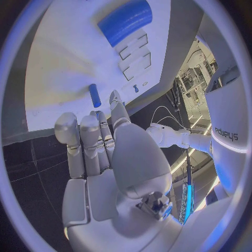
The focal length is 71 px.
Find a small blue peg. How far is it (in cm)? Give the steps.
Position in the image: (94, 95)
Edge pixels: (91, 84), (98, 107)
Apparent span = √((98 - 91)² + (107 - 84)²) = 24 px
Physical span ≈ 4.8 cm
Depth = focal length · physical span / apparent span = 71 · 4.8 / 24 = 14.2 cm
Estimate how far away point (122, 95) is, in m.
0.257
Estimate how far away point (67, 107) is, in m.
0.155
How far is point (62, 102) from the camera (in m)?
0.128
